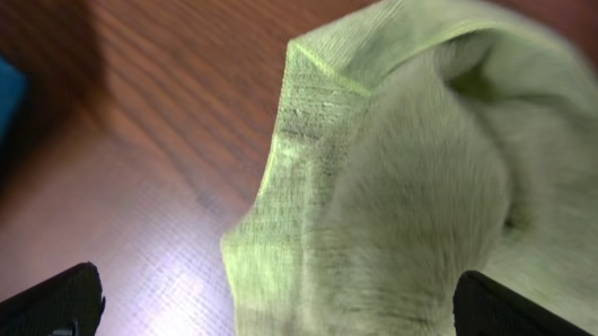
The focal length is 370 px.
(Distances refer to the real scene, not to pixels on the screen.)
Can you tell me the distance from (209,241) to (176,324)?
56 millimetres

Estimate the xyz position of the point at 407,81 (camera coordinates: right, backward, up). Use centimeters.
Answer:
(5.4, -18.6, 4.3)

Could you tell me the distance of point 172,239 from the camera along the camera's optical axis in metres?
0.23

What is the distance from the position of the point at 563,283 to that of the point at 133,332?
0.24 metres

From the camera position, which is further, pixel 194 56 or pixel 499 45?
pixel 194 56

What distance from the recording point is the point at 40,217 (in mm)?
244

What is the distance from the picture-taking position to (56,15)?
252mm

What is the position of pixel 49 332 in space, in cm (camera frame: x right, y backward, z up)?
(-5.2, -7.3, -3.4)

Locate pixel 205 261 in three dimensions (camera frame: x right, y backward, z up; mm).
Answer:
(-58, -226, -58)

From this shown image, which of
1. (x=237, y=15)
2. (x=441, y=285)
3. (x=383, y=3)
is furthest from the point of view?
(x=237, y=15)

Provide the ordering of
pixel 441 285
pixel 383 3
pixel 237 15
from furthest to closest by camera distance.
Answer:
pixel 237 15 > pixel 383 3 > pixel 441 285

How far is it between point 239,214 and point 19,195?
164mm

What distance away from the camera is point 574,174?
18.5cm

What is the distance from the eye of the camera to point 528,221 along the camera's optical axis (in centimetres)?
18.7

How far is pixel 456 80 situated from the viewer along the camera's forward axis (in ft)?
0.64

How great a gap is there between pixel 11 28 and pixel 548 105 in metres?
0.35

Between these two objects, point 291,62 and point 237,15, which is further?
point 237,15

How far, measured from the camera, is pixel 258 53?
9.03 inches

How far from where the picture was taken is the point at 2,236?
24.7cm

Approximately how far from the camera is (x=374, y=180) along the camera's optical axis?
0.18m

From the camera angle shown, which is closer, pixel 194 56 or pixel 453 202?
pixel 453 202

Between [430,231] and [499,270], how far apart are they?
0.149 feet

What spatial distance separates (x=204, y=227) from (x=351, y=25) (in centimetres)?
14.6
